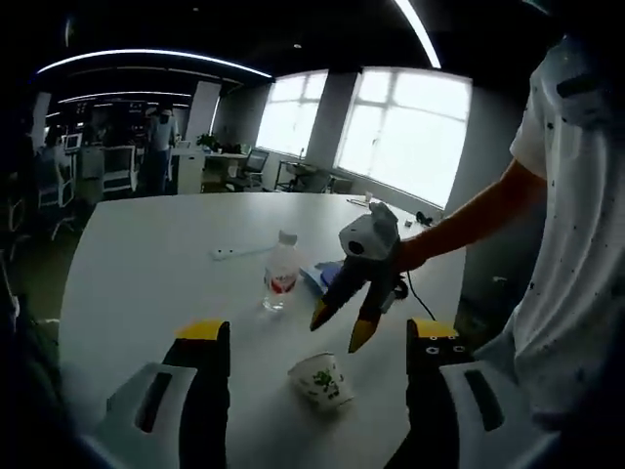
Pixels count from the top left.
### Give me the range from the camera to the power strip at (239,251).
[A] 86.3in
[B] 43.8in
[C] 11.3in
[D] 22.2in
D

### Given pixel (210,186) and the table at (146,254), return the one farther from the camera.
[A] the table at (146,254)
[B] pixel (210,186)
B

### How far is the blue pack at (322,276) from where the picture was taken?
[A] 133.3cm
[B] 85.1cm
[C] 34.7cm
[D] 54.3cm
D

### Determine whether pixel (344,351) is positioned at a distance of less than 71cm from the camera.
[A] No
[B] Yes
B

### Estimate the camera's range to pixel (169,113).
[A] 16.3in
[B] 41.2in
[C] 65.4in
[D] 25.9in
C

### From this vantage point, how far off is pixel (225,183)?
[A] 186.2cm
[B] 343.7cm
B

